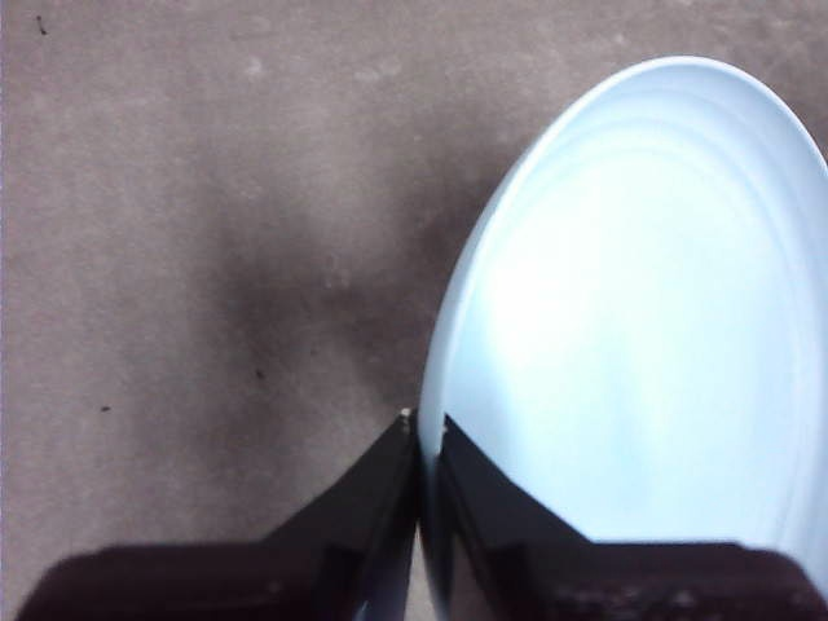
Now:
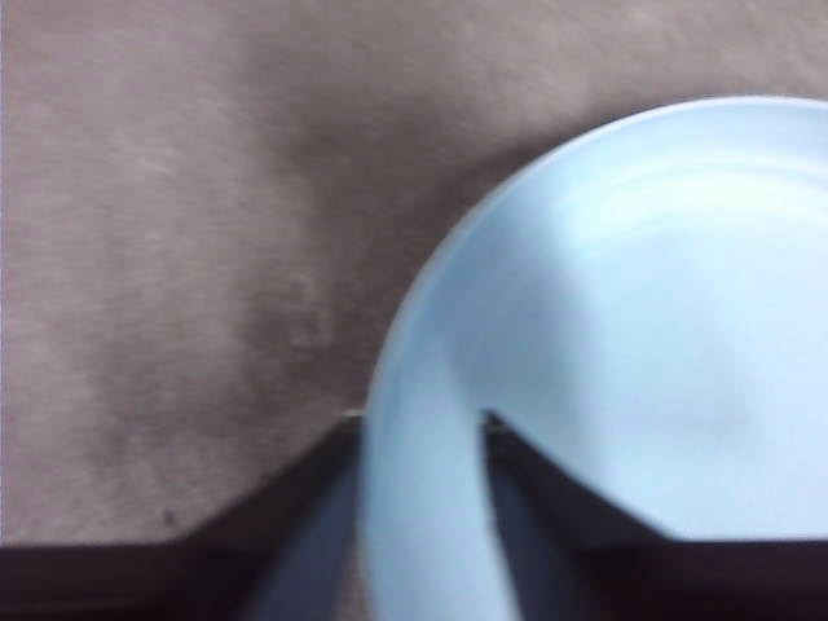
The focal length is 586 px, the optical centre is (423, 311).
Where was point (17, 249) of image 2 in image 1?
[158, 231]
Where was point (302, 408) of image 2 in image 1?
[328, 319]
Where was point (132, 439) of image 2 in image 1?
[230, 334]
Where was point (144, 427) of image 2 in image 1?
[237, 328]
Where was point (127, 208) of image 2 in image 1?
[226, 213]
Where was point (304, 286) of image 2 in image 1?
[329, 257]
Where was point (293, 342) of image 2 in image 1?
[323, 285]
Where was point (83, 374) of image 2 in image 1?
[200, 299]
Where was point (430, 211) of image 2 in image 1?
[397, 222]
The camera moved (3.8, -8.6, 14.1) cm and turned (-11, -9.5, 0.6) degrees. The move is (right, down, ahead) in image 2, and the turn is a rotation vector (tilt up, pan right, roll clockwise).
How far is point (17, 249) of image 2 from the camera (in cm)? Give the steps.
Match in image 1: (158, 231)
Lens distortion: small
Without the rotation = (158, 231) rotated by (11, 9.5, -0.6) degrees = (258, 122)
Disparity in x = 258 − 17 = 241 px
Pixels from centre = 258 − 423 = -165 px
Depth = (focal length × move right − pixels from centre × move ahead) ÷ disparity = (586 × 3.8 − (-165) × 14.1) ÷ 241 = (2226.8 − (-2326.5)) ÷ 241 = 4553.3 ÷ 241 = 18.9 cm
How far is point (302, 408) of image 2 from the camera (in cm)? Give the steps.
Match in image 1: (328, 319)
Lens distortion: small
Without the rotation = (328, 319) rotated by (11, 9.5, -0.6) degrees = (425, 206)
Disparity in y = 206 − 408 = -202 px
Pixels from centre = 206 − 311 = -105 px
Depth = (focal length × move down − pixels from centre × move ahead) ÷ disparity = (586 × (-8.6) − (-105) × 14.1) ÷ (-202) = (-5039.6 − (-1480.5)) ÷ (-202) = -3559.1 ÷ (-202) = 17.6 cm
